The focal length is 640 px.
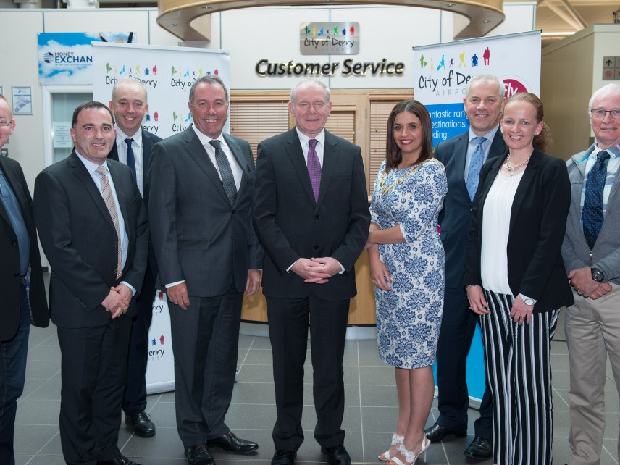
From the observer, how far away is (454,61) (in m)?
4.37

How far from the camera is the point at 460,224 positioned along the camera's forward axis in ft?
11.3

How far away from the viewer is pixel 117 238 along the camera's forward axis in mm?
2902

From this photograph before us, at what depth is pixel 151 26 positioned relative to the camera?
7800 mm

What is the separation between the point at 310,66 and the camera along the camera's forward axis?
22.8 ft

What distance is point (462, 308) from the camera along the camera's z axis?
3.51 m

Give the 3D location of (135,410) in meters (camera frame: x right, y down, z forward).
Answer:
(-1.03, 1.05, 3.75)

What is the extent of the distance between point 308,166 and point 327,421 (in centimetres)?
128

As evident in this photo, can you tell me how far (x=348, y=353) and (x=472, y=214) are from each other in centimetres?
274

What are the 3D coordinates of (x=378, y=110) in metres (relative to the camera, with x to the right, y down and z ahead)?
(0.75, -1.34, 7.03)

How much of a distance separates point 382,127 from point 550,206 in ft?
14.7

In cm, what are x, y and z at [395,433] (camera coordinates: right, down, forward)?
(44, 104, 329)

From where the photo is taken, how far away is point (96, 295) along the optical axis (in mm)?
2783

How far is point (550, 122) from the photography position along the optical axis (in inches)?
471

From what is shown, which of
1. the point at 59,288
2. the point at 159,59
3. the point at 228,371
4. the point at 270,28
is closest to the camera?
the point at 59,288

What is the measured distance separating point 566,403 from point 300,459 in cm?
199

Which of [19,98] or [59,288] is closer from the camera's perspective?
[59,288]

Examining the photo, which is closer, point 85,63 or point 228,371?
point 228,371

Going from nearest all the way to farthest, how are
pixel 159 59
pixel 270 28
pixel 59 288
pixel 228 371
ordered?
pixel 59 288 < pixel 228 371 < pixel 159 59 < pixel 270 28

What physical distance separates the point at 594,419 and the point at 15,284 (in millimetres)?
2708

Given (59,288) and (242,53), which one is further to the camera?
(242,53)

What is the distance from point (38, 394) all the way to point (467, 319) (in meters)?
2.91

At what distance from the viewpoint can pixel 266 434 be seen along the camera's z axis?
145 inches
